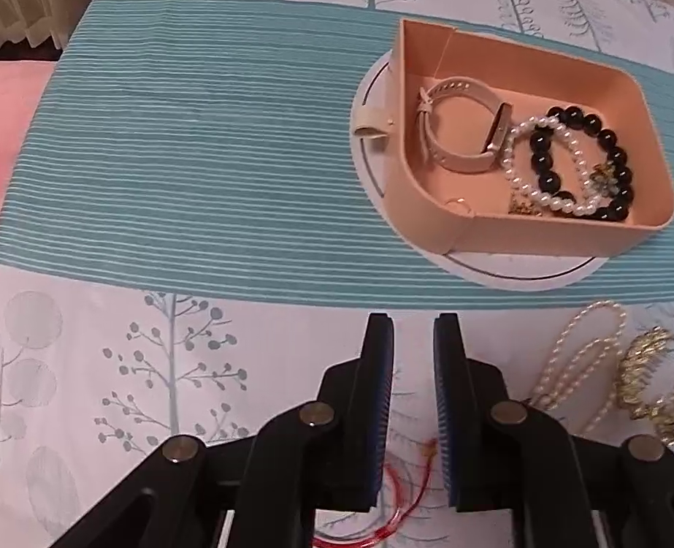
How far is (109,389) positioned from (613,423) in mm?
275

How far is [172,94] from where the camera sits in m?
0.265

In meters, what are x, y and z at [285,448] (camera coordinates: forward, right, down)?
(0.076, -0.010, 0.031)

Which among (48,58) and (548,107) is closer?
(548,107)

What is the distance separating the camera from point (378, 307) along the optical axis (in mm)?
232

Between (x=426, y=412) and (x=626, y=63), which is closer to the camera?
(x=426, y=412)

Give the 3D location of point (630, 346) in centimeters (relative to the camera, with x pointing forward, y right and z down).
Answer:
(22.9, 17.5, 5.1)

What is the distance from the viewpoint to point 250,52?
0.280 metres

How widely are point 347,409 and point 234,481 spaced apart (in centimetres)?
2.7

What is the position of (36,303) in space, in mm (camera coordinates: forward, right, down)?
(218, -175, 24)

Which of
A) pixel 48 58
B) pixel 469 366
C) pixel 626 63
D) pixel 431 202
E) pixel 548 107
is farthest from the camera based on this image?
pixel 48 58

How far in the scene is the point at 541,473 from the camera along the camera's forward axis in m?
0.063

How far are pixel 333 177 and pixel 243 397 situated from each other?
13.1 cm

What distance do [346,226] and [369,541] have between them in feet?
0.550

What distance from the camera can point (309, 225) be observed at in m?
0.244

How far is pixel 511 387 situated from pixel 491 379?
14.6 centimetres

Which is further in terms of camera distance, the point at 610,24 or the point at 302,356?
the point at 610,24

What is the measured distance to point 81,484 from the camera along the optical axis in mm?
192

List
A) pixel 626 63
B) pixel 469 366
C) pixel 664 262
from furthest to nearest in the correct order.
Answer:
pixel 626 63 > pixel 664 262 > pixel 469 366

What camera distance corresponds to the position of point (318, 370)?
220mm

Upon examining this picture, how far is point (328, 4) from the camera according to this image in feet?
0.986

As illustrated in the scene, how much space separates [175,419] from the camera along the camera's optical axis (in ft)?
0.683
